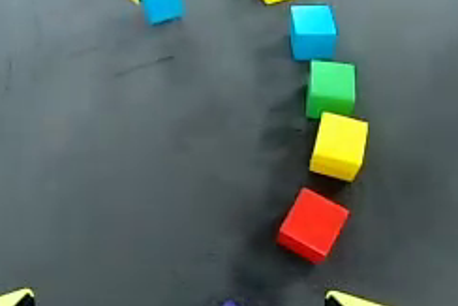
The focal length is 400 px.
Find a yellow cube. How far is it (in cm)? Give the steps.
Location: (340, 143)
Endpoints: (333, 178), (347, 117)
Size in the image = sqrt((347 - 333)^2 + (178 - 117)^2) = 63 px
Physical size ≈ 3.9 cm
Distance from the camera = focal length * physical size / size in the image = 400 * 3.9 / 63 = 24.8 cm
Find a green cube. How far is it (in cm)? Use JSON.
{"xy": [333, 79], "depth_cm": 24.5}
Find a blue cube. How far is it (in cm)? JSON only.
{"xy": [162, 2], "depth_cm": 30.9}
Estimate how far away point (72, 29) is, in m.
0.352
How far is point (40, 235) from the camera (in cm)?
26.9
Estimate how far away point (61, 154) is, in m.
0.294
